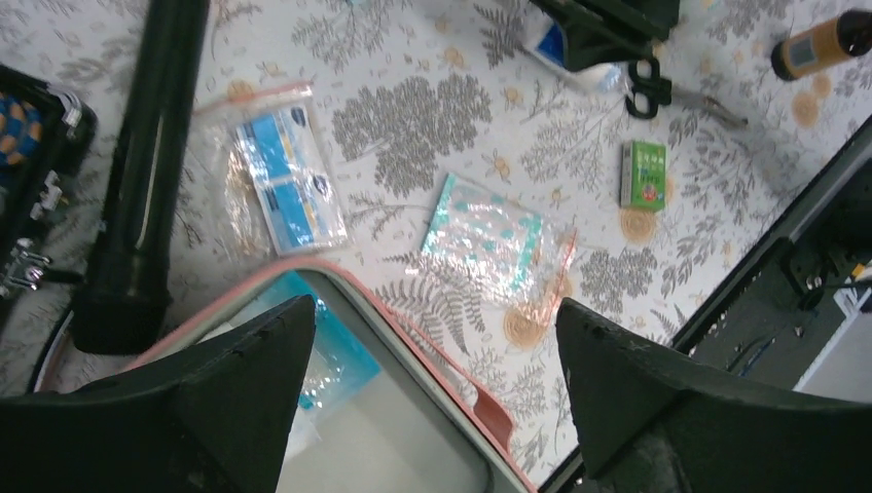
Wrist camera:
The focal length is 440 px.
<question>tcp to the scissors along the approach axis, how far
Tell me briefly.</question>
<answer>About 30.2 centimetres, forward only.</answer>
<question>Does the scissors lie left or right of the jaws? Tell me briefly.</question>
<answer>From what I can see, right.</answer>
